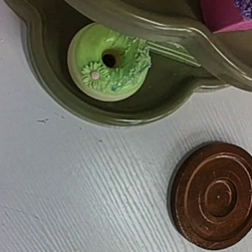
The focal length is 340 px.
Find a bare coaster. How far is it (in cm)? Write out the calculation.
Position in the image: (216, 195)
Opposite edges: (192, 243), (239, 148)
Size in pixels = √((239 - 192)² + (243 - 148)²) = 106 px
Physical size ≈ 10.8 cm
Distance = focal length × physical size / size in pixels = 340 × 10.8 / 106 = 34.6 cm
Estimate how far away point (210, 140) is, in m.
0.331
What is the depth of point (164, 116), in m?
0.299
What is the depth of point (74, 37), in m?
0.260
